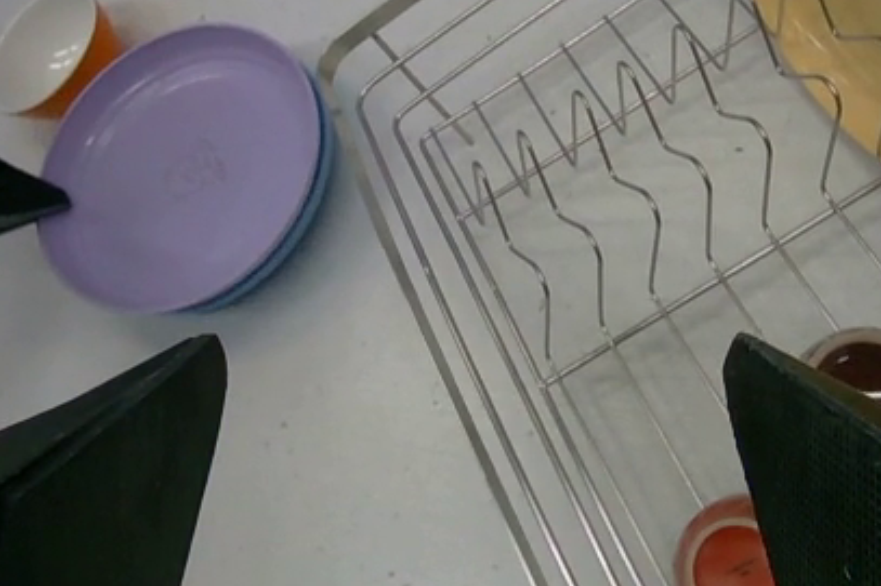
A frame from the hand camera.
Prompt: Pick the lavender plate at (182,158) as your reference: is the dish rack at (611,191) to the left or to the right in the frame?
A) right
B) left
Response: A) right

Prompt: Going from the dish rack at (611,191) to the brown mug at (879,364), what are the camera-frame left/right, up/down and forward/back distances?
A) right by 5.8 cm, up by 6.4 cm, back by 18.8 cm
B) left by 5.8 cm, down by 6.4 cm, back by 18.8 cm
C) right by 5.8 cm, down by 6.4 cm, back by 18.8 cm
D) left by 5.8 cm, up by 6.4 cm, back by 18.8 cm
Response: C) right by 5.8 cm, down by 6.4 cm, back by 18.8 cm

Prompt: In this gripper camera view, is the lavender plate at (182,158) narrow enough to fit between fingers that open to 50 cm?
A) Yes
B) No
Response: A) Yes

